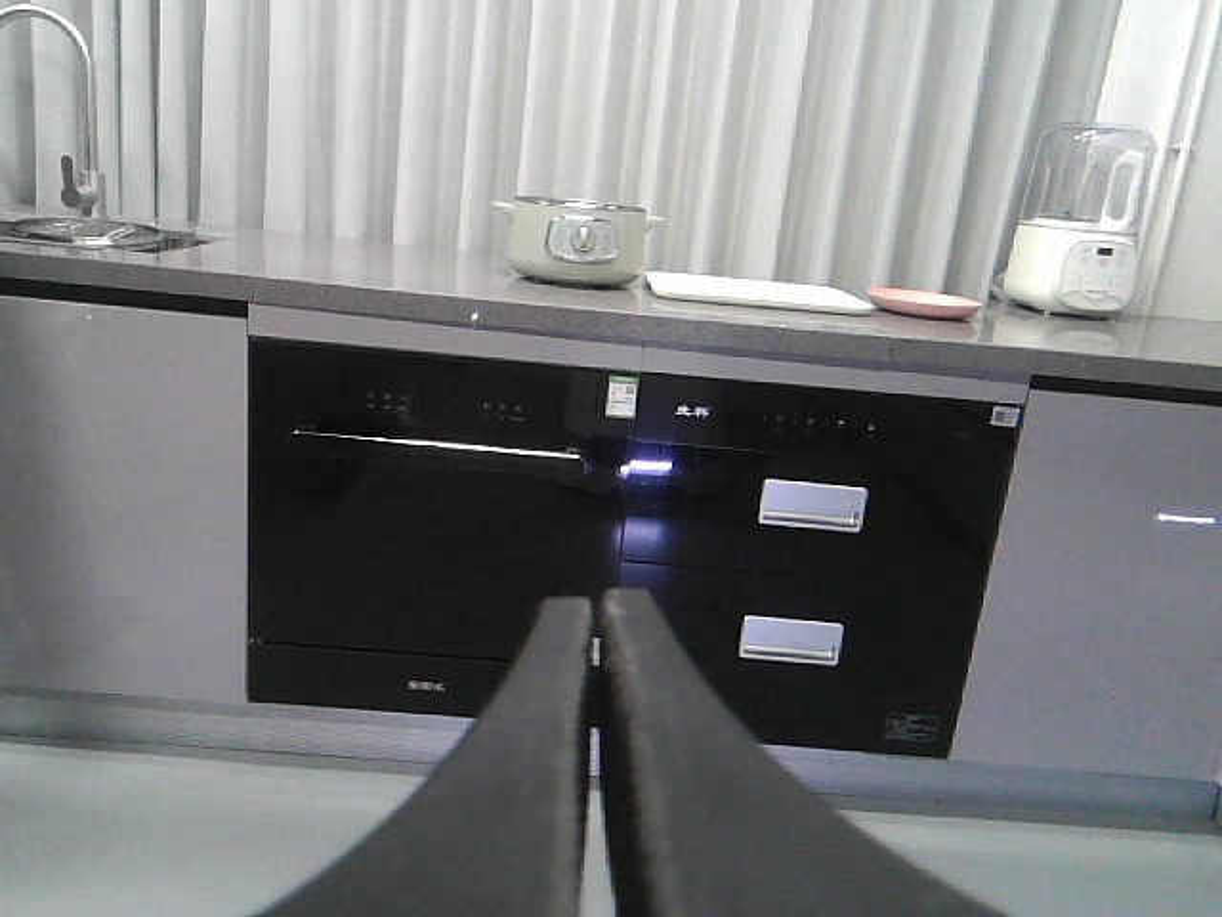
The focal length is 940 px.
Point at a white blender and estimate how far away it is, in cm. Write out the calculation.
Position in the image: (1083, 218)
Edge pixels: (1020, 210), (1140, 228)
Span in pixels = sqrt((1140 - 1020)^2 + (228 - 210)^2) = 121 px
Real span ≈ 23.1 cm
Distance from the camera = focal length * real span / span in pixels = 940 * 23.1 / 121 = 179.5 cm
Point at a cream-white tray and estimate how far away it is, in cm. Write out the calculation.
Position in the image: (758, 291)
Edge pixels: (645, 284), (869, 303)
Span in pixels = sqrt((869 - 645)^2 + (303 - 284)^2) = 225 px
Real span ≈ 39.8 cm
Distance from the camera = focal length * real span / span in pixels = 940 * 39.8 / 225 = 166.3 cm
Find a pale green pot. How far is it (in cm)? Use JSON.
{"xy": [577, 237], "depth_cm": 155.7}
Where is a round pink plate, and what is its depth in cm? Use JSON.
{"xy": [927, 298], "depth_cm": 170.2}
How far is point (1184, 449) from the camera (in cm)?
147.2
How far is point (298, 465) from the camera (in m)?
1.463
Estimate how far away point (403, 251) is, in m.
1.883
